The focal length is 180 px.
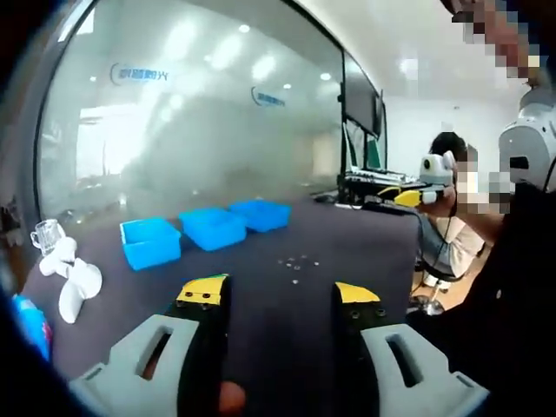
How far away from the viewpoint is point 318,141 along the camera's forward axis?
1255 millimetres

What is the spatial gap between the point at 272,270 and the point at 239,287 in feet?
0.231

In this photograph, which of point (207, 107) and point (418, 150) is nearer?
point (207, 107)

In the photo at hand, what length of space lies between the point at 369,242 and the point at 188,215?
46.8 cm

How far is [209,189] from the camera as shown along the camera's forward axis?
0.702m

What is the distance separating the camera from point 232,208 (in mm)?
554

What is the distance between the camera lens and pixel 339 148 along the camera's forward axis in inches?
60.63

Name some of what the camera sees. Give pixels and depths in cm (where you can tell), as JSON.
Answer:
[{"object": "glass cup", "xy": [45, 234]}, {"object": "frosted glass wall", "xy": [191, 130]}, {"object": "dark table", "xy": [286, 330], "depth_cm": 16.8}]

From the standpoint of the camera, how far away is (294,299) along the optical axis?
22.4 cm

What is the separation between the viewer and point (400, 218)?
0.591m

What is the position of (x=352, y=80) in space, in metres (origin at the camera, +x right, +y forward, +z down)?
(0.338, 0.719, -0.589)

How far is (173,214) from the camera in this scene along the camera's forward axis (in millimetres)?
593

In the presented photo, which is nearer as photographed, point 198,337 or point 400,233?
point 198,337

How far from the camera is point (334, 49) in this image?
131.7 centimetres

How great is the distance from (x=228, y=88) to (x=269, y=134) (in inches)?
12.68

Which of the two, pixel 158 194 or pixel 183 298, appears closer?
pixel 183 298

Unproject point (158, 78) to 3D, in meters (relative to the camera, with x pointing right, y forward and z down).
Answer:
(-0.442, 0.433, -0.433)

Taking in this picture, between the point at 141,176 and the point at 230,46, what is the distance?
68.5 centimetres
